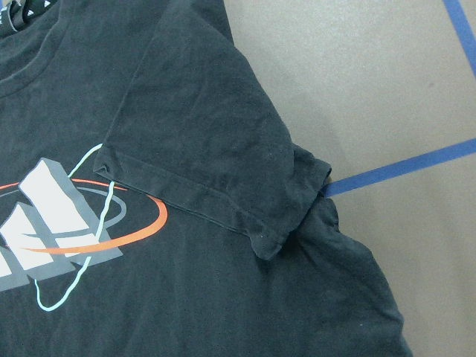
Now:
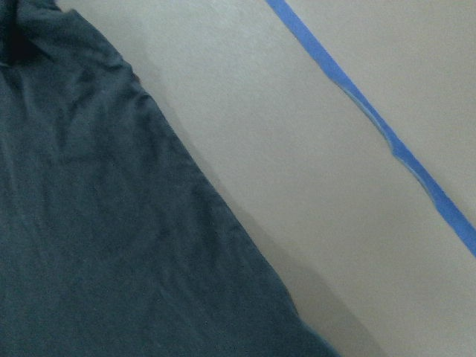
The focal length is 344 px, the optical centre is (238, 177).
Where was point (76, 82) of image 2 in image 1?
[336, 303]
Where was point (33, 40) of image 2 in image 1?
[305, 244]
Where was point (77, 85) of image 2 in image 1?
[336, 305]
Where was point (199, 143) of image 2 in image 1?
out of view
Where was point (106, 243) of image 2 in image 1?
out of view
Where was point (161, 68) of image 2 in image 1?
[428, 326]
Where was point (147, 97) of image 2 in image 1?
[408, 355]
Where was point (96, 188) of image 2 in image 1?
out of view
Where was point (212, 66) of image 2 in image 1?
out of view
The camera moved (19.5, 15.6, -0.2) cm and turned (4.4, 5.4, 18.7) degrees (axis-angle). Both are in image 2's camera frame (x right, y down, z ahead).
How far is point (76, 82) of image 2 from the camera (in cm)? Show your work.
Same point in image 1: (336, 303)
Lens distortion: small
Corrected for the turn = (336, 303) rotated by (-4.4, -5.4, -18.7) degrees = (344, 296)
Shift in x = 344 - 76 = 268 px
Pixels from centre = 344 - 238 = 106 px
Depth = (focal length * move right - pixels from centre * move ahead) / shift = (344 * 19.5 - 106 * (-0.2)) / 268 = (6708 - (-21.2)) / 268 = 6729.2 / 268 = 25.1 cm
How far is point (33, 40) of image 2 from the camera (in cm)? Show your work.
Same point in image 1: (305, 244)
Lens distortion: small
Corrected for the turn = (305, 244) rotated by (-4.4, -5.4, -18.7) degrees = (295, 250)
Shift in x = 295 - 33 = 262 px
Pixels from centre = 295 - 238 = 57 px
Depth = (focal length * move right - pixels from centre * move ahead) / shift = (344 * 19.5 - 57 * (-0.2)) / 262 = (6708 - (-11.4)) / 262 = 6719.4 / 262 = 25.6 cm
